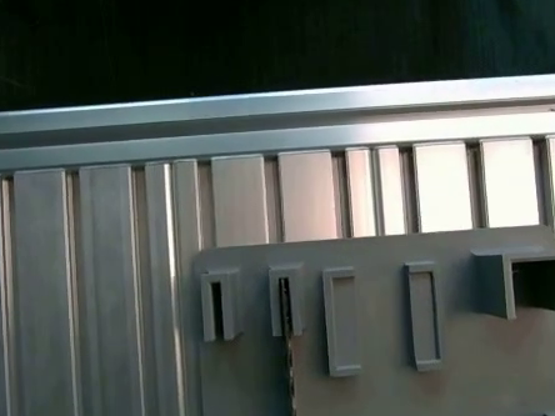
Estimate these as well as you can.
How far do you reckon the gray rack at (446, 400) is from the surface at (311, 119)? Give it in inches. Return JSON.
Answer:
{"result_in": 7.1}
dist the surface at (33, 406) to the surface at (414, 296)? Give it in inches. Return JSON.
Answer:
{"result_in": 9.0}
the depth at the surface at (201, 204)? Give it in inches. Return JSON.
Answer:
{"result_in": 11.6}
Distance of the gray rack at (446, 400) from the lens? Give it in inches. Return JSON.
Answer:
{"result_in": 10.6}
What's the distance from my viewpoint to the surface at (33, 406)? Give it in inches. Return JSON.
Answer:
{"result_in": 11.3}
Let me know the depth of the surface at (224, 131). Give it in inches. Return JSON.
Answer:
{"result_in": 11.8}
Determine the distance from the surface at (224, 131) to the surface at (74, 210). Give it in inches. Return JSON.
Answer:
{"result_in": 4.0}
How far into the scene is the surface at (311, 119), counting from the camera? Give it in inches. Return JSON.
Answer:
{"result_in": 11.6}
